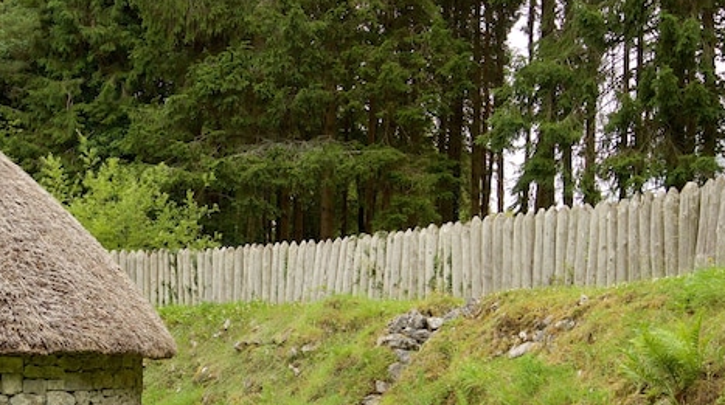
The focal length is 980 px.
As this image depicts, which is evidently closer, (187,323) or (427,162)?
(187,323)

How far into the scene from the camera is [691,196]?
412 inches

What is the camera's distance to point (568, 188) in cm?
2140

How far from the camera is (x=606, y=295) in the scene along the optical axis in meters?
10.3

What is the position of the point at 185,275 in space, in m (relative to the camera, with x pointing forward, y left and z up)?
(18.91, 3.47, -1.44)

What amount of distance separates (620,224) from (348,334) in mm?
4570

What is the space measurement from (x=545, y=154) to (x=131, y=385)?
11.3 meters

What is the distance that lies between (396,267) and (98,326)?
5.34m

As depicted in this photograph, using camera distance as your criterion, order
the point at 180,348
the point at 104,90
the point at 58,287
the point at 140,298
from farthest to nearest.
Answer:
the point at 104,90, the point at 180,348, the point at 140,298, the point at 58,287

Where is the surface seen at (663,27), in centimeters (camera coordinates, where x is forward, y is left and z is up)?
(1978, -565, 337)

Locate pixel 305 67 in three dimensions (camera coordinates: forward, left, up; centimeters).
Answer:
(2364, 141, 327)

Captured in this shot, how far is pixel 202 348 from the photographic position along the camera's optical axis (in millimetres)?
17266

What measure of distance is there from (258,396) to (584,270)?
5.34m

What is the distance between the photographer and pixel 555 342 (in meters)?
10.2

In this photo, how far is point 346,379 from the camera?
1286cm

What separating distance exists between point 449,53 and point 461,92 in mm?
1394

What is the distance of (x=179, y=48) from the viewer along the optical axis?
84.3ft

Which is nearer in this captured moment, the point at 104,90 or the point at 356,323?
the point at 356,323

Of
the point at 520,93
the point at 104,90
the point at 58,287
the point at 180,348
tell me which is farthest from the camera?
the point at 104,90

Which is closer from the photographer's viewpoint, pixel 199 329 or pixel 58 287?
pixel 58 287

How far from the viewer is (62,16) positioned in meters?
27.7

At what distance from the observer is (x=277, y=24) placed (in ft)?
76.5

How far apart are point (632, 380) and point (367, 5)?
16.5 metres
